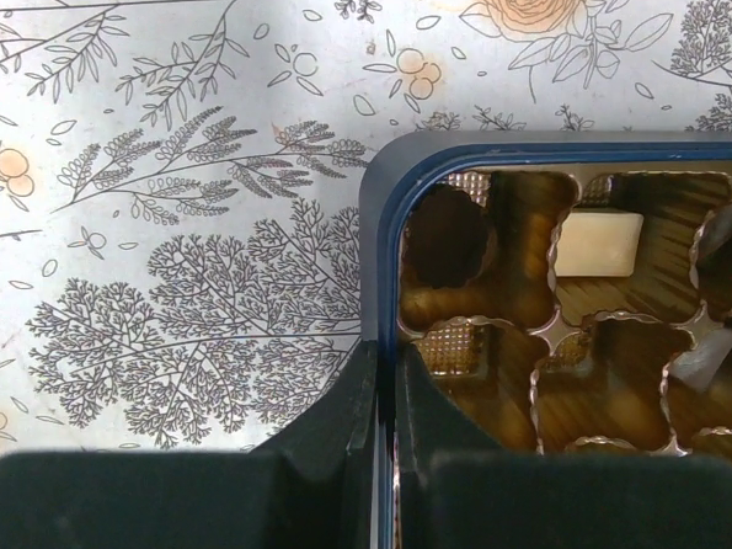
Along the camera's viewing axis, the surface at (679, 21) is 18.8 cm out.
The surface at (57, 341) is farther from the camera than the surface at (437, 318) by 5.2 cm.
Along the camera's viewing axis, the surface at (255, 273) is 19.9 cm out.
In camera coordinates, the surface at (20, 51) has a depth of 18.0 cm.
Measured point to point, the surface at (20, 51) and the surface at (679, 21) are 23.0 cm apart.
